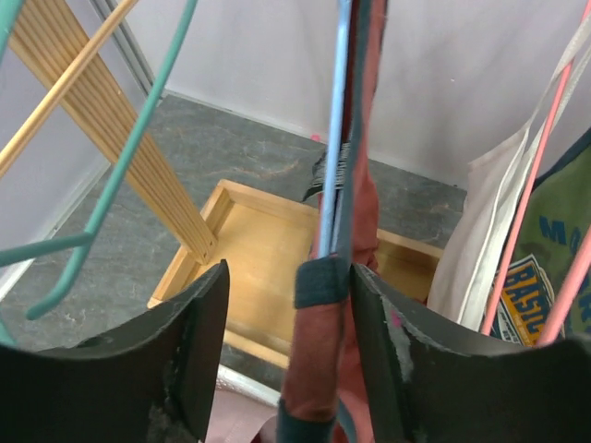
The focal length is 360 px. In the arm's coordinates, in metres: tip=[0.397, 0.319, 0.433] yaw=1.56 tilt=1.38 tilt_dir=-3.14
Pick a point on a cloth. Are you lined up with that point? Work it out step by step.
Cloth: pixel (557, 221)
Where the gripper would land, going straight down: (314, 380)
Offset right in the image ≈ 0.245 m
Offset up in the image ≈ 0.113 m
Image right, in the arm's axes = (cos(yaw), sin(yaw)) = (cos(1.56), sin(1.56)) = (0.011, 1.000)
Image up, in the arm's axes = (-sin(yaw), cos(yaw)) = (-1.000, 0.011)
Move = offset right · image right + offset up · image up = 0.245 · (0.011, 1.000) + 0.113 · (-1.000, 0.011) = (-0.110, 0.246) m
New position = tip + move = (0.397, 0.319) + (-0.110, 0.246) = (0.287, 0.565) m
Distance to move = √((-0.110)² + 0.246²) = 0.269 m
Lined up (within 0.02 m)? 0.269 ≥ 0.02, so no
